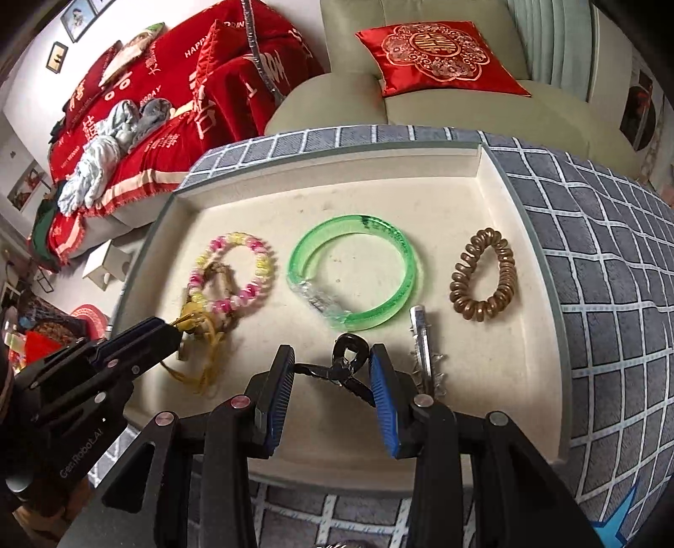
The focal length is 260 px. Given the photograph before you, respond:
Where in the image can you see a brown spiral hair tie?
(504, 274)

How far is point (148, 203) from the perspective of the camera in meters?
0.862

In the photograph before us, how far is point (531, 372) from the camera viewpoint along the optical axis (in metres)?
0.103

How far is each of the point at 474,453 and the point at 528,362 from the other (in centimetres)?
7.8

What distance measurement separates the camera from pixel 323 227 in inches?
6.47

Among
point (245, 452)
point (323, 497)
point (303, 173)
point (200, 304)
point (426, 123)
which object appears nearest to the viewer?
point (245, 452)

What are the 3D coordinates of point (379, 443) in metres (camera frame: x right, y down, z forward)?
(0.024, 0.077, 0.111)

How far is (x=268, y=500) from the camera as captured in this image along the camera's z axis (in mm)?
107

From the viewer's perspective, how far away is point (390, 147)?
0.169 metres

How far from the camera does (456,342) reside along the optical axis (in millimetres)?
125

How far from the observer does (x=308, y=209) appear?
19.4cm

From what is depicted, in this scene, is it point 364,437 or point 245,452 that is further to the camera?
point 364,437

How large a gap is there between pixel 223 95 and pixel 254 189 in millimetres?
555

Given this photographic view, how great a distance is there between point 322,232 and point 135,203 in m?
1.141

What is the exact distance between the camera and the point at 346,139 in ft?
0.782

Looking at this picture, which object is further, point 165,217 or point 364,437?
point 165,217

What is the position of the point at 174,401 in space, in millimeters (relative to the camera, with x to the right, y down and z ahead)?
(-109, 79, 145)

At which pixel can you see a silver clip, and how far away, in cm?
(421,342), 12.2 cm

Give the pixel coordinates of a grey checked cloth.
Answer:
[611, 253]

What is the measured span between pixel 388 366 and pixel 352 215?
0.338 feet

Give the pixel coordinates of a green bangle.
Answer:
(411,270)
